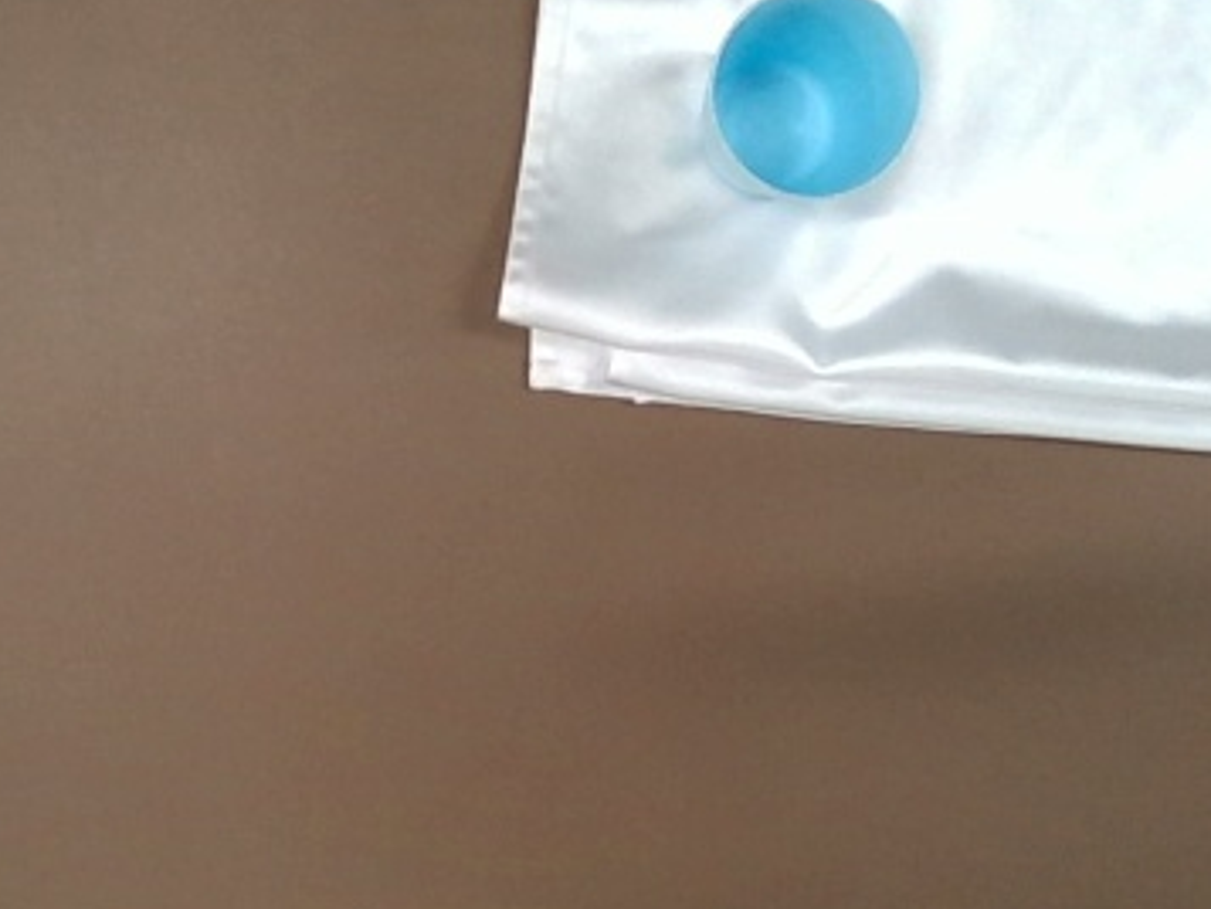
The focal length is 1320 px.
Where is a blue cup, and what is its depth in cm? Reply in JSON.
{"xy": [815, 76], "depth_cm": 47.3}
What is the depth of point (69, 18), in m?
0.558
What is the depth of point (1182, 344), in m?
0.552
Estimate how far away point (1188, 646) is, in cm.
57.7
